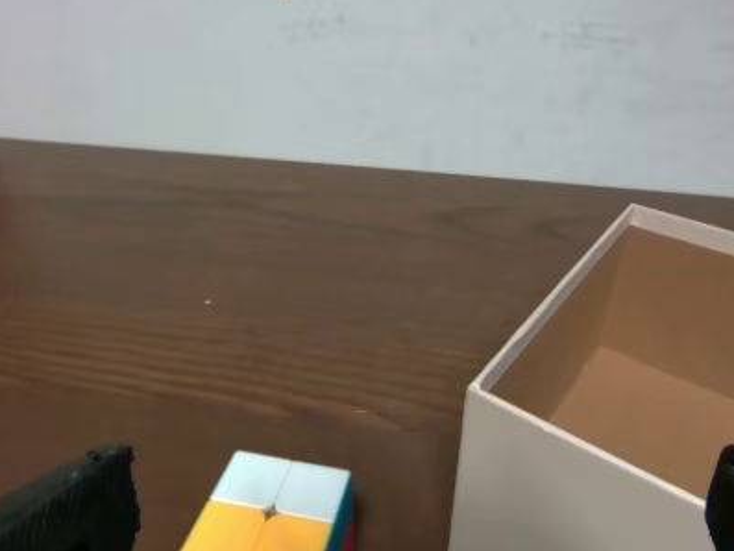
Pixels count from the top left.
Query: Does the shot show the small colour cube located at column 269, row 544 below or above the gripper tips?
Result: below
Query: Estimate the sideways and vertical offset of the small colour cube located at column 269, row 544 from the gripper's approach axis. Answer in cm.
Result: left: 5.1cm / down: 10.7cm
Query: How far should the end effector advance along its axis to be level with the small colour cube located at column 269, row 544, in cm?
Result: 7.4cm
